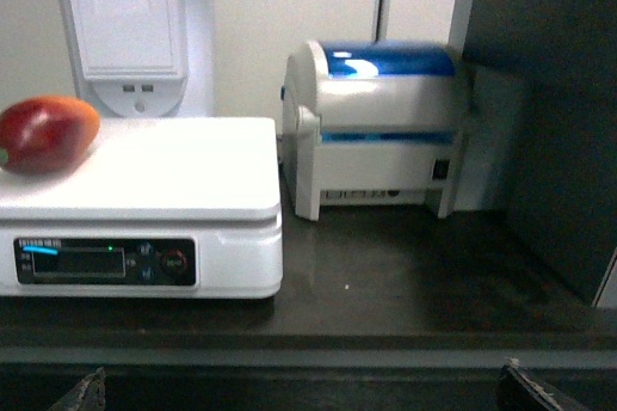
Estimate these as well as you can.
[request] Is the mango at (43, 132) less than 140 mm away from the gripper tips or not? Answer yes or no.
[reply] no
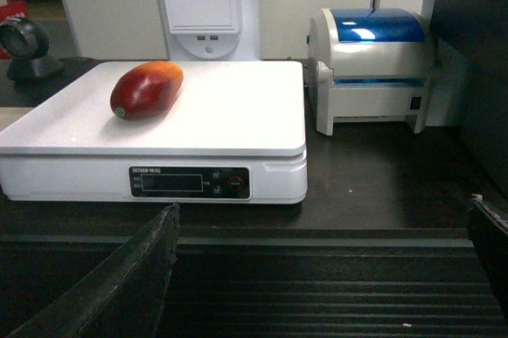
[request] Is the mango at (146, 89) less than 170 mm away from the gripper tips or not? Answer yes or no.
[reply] no
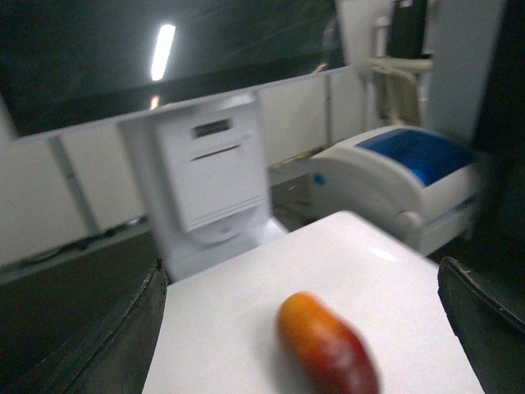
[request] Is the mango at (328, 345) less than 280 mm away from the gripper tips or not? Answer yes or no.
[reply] yes
